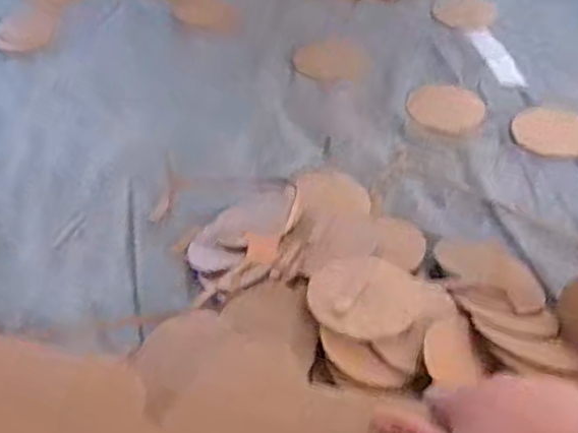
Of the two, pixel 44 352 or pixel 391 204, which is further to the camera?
pixel 391 204

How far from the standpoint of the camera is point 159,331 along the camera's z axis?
1.089m

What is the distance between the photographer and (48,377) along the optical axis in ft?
3.532

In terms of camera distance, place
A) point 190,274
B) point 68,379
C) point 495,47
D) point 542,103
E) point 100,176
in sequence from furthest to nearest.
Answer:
point 495,47 → point 542,103 → point 100,176 → point 190,274 → point 68,379

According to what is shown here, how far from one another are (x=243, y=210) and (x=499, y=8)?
98.0 centimetres

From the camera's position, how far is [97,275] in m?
1.196

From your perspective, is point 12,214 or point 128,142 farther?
point 128,142

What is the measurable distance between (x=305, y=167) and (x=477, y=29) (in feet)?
2.186

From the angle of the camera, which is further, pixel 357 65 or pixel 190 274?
pixel 357 65

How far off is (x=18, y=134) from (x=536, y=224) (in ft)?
3.449

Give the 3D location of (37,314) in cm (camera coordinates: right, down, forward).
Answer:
(-42.0, 16.4, 114.5)

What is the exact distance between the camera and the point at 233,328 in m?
1.098

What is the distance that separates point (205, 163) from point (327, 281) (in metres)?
0.468

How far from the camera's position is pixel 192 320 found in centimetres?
109.3

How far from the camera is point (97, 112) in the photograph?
1.493 meters

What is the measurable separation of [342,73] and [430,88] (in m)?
0.211

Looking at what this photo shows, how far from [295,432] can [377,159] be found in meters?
0.566

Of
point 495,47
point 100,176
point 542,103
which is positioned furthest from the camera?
point 495,47

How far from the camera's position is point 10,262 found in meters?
1.216

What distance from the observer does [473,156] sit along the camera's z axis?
1375mm

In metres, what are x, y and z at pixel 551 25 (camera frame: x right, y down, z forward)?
(0.664, -0.484, 1.724)

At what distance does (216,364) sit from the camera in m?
1.098

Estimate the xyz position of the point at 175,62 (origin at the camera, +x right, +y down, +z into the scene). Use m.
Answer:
(-0.276, -0.375, 1.666)
